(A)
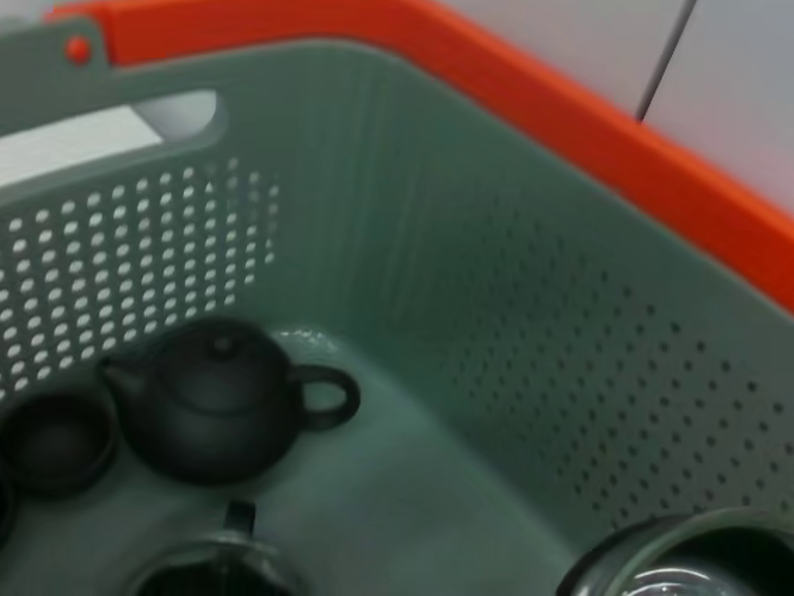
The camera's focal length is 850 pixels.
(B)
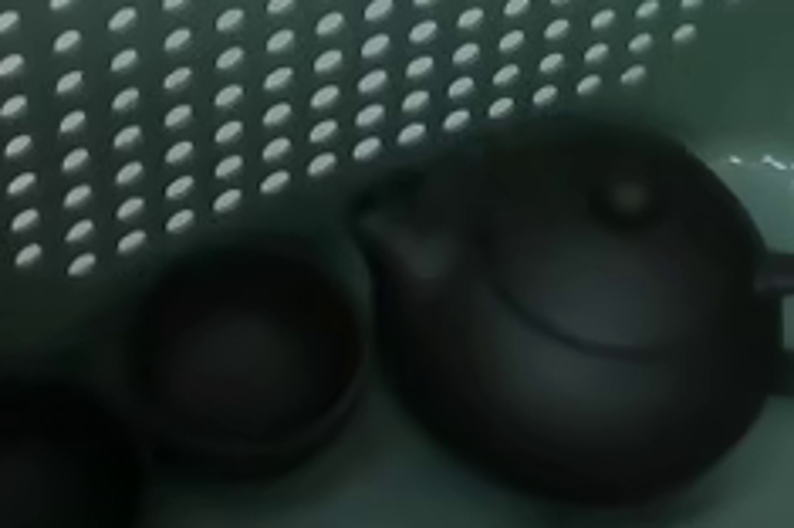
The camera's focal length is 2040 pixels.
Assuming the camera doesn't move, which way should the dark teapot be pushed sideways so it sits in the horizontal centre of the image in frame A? right
